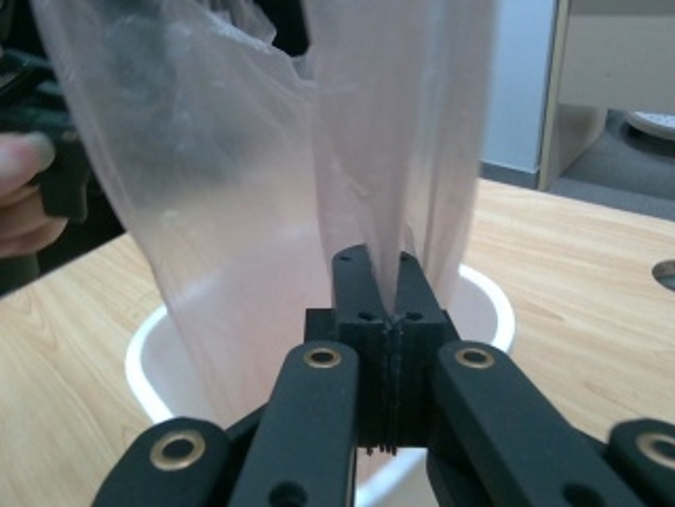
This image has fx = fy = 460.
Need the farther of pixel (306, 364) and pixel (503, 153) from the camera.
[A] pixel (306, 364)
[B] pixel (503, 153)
[B]
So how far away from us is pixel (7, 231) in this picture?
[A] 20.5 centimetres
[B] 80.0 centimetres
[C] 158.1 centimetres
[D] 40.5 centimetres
[A]
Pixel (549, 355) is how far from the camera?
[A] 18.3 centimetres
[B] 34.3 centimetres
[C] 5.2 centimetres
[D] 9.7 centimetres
[B]
